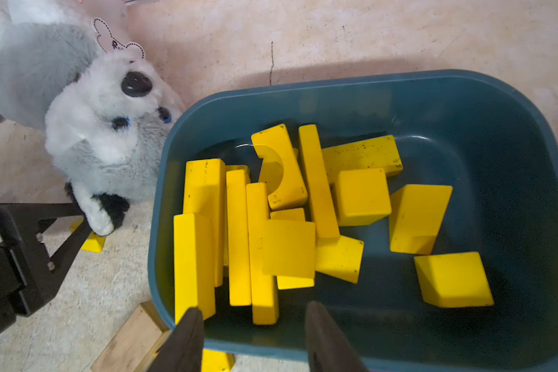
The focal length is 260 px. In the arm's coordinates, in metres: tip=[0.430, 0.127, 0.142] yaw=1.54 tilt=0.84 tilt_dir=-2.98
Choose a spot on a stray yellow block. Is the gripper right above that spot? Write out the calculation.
Stray yellow block: pixel (453, 282)
Going straight down, the gripper lands at: (279, 308)
Error right in the image ≈ 0.113 m
Error up in the image ≈ 0.016 m
Image right, in the arm's axes = (cos(yaw), sin(yaw)) = (cos(1.54), sin(1.54)) = (0.031, 1.000)
Image up, in the arm's axes = (-sin(yaw), cos(yaw)) = (-1.000, 0.031)
Move = error right · image right + error up · image up = 0.113 · (0.031, 1.000) + 0.016 · (-1.000, 0.031) = (-0.012, 0.113) m
Goal = tip + move = (0.430, 0.127) + (-0.012, 0.113) = (0.418, 0.240) m
Distance to move = √((-0.012)² + 0.113²) = 0.114 m
Lined up (within 0.02 m)? 0.114 ≥ 0.02, so no
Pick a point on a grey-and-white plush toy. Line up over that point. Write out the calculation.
Grey-and-white plush toy: pixel (31, 40)
Going straight down, the gripper lands at: (279, 308)
Error right in the image ≈ -0.182 m
Error up in the image ≈ 0.180 m
Image right, in the arm's axes = (cos(yaw), sin(yaw)) = (cos(1.54), sin(1.54)) = (0.031, 1.000)
Image up, in the arm's axes = (-sin(yaw), cos(yaw)) = (-1.000, 0.031)
Move = error right · image right + error up · image up = -0.182 · (0.031, 1.000) + 0.180 · (-1.000, 0.031) = (-0.186, -0.176) m
Goal = tip + move = (0.430, 0.127) + (-0.186, -0.176) = (0.244, -0.049) m
Distance to move = √((-0.186)² + (-0.176)²) = 0.256 m
Lined up before moving (within 0.02 m)? 0.256 ≥ 0.02, so no
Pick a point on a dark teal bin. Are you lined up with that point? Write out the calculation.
Dark teal bin: pixel (474, 137)
Going straight down, the gripper lands at: (279, 308)
Error right in the image ≈ 0.148 m
Error up in the image ≈ 0.111 m
Image right, in the arm's axes = (cos(yaw), sin(yaw)) = (cos(1.54), sin(1.54)) = (0.031, 1.000)
Image up, in the arm's axes = (-sin(yaw), cos(yaw)) = (-1.000, 0.031)
Move = error right · image right + error up · image up = 0.148 · (0.031, 1.000) + 0.111 · (-1.000, 0.031) = (-0.106, 0.151) m
Goal = tip + move = (0.430, 0.127) + (-0.106, 0.151) = (0.324, 0.278) m
Distance to move = √((-0.106)² + 0.151²) = 0.184 m
Lined up (within 0.02 m)? 0.184 ≥ 0.02, so no
